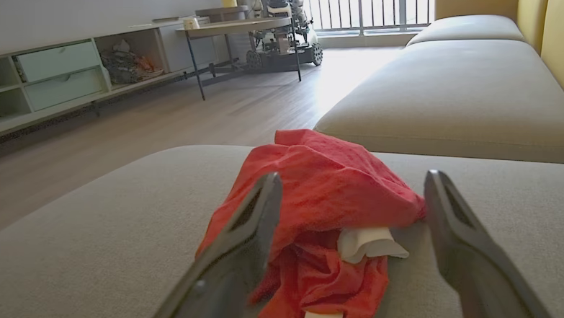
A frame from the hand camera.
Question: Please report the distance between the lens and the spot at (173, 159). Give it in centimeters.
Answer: 63.3 centimetres.

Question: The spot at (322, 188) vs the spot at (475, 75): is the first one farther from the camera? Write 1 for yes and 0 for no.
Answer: 0

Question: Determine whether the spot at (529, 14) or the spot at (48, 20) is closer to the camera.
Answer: The spot at (529, 14).

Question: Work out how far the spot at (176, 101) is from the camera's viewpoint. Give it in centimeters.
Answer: 263.9 centimetres.

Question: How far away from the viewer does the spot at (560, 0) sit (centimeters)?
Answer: 97.9 centimetres.

